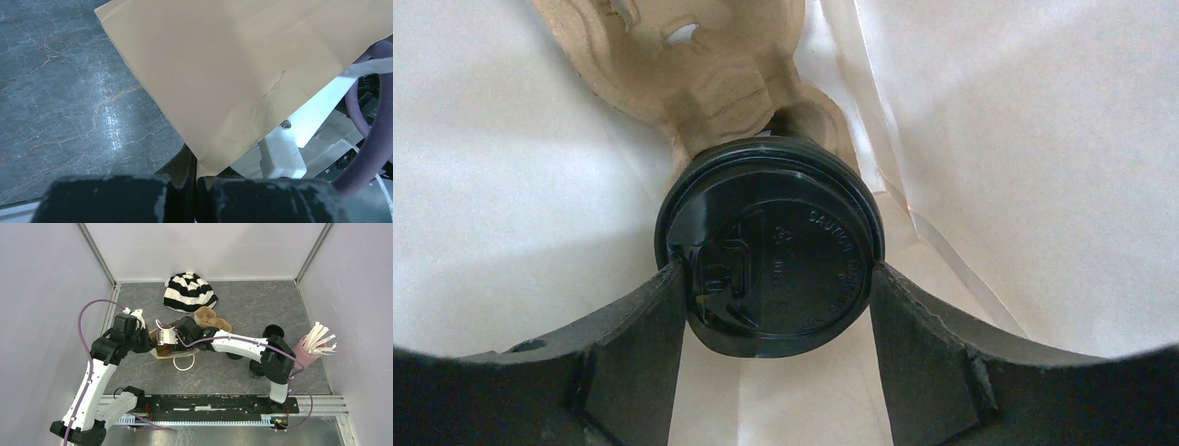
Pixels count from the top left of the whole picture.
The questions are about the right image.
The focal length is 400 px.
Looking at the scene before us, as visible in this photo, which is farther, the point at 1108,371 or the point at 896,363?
the point at 896,363

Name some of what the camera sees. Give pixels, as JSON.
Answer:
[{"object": "brown moulded carrier", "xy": [699, 65]}]

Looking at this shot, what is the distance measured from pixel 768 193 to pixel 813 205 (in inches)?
0.59

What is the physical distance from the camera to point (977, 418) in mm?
65

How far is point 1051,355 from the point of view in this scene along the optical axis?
66mm

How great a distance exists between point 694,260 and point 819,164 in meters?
0.053

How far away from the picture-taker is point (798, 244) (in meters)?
0.137

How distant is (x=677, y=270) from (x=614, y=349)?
0.053 metres

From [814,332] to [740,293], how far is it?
0.102ft

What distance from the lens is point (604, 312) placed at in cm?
9.6

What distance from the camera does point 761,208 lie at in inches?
5.24

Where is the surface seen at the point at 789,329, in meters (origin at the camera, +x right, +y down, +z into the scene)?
(0.002, 0.039, 0.148)

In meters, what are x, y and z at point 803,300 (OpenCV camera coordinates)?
(0.007, 0.027, 0.144)

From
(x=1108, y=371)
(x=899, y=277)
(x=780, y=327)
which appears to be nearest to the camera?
(x=1108, y=371)

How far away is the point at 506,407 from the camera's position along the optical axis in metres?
0.052

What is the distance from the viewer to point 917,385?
0.307 ft

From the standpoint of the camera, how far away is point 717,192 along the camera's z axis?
13.1 cm

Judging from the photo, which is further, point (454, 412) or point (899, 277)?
point (899, 277)
